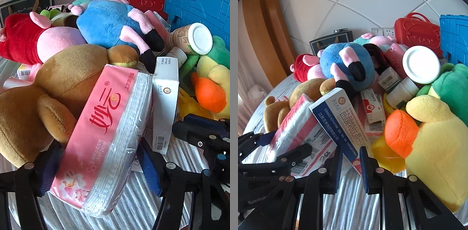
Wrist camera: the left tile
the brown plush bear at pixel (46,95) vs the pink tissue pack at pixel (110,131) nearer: The pink tissue pack.
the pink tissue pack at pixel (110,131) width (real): 0.05 m.
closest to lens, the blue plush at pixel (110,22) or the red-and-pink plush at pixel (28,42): The blue plush.
